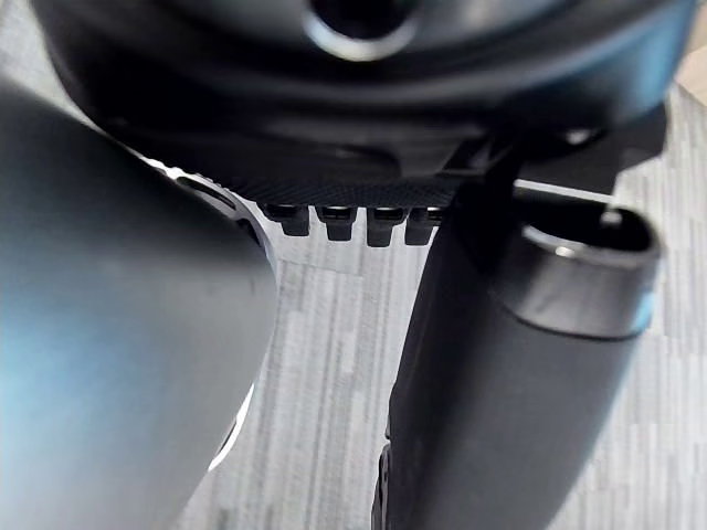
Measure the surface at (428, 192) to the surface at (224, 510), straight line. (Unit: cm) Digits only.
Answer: 65.1
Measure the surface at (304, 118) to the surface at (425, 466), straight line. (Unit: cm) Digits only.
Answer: 6.0
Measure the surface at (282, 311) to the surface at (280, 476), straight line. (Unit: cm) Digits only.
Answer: 28.3
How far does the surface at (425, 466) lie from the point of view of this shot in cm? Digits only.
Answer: 5.8
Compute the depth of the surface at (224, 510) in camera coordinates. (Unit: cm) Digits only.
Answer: 52.9
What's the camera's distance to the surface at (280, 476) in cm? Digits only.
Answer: 57.0
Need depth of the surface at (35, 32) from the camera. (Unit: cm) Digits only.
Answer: 46.1
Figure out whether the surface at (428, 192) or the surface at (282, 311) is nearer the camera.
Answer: surface at (428, 192)
